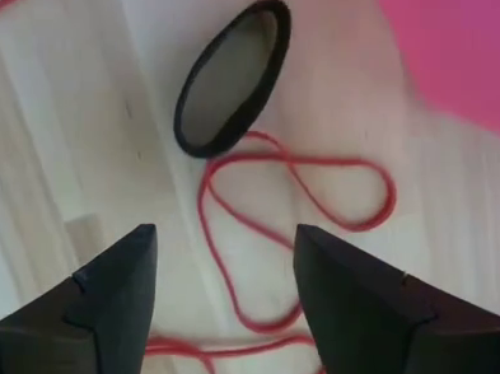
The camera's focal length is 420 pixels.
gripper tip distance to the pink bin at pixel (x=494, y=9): 3.3 inches.
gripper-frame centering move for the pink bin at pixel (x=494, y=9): 2.3 inches right, 2.3 inches up.
